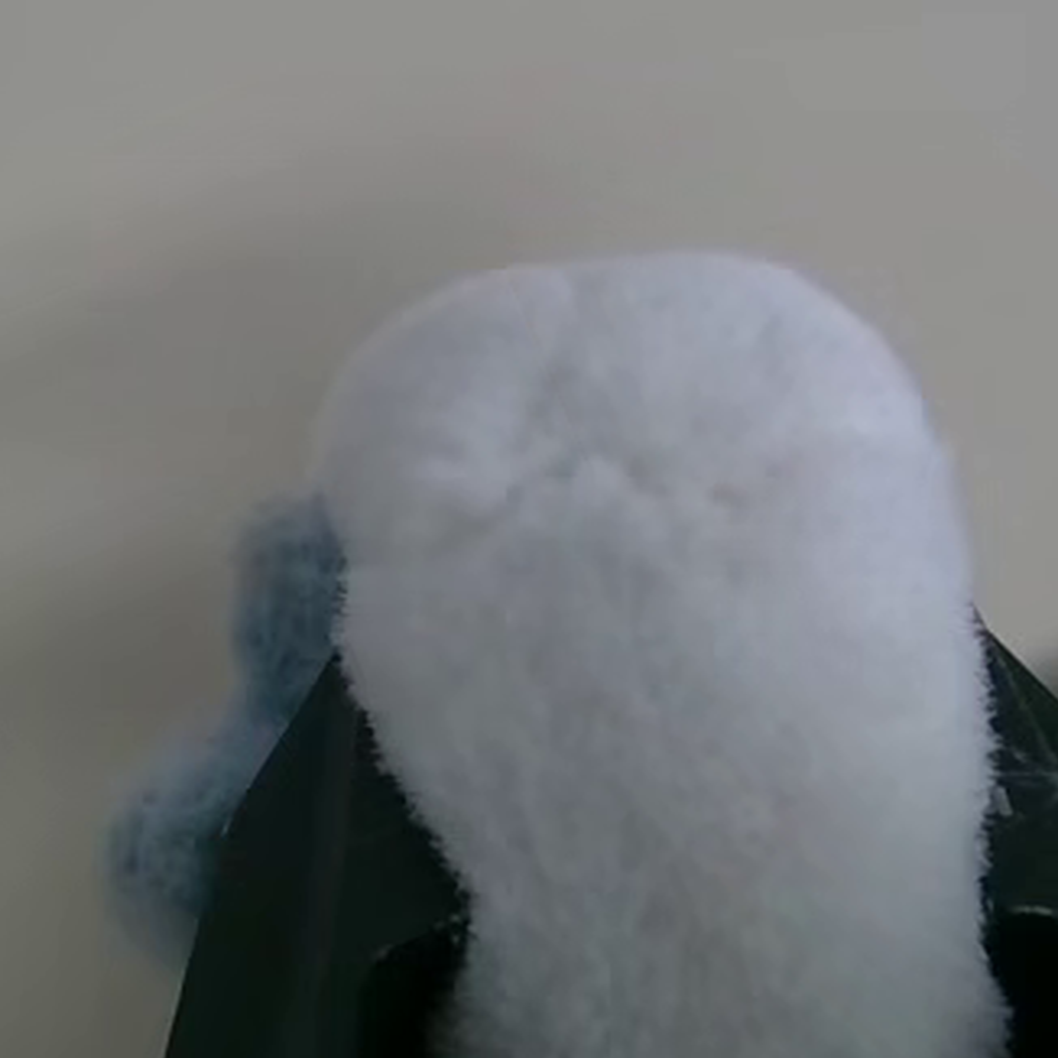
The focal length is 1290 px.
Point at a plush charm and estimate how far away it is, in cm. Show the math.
Position in the image: (660, 650)
Edges: (398, 778), (983, 678)
Size in pixels = sqrt((983 - 398)^2 + (778 - 678)^2) = 593 px
True size: about 3.2 cm
Depth = focal length * true size / size in pixels = 1290 * 3.2 / 593 = 7.0 cm
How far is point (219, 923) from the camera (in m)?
0.061
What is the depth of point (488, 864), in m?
0.065
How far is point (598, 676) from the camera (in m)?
0.065
